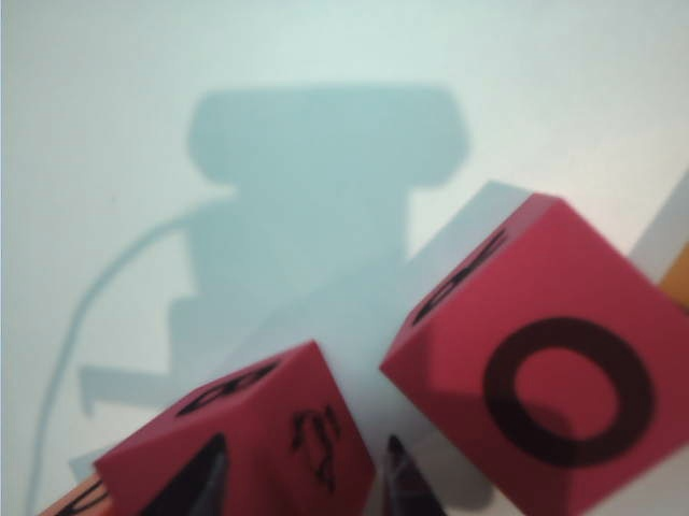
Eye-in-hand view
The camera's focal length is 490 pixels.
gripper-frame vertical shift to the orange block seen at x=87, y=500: 6.3 cm down
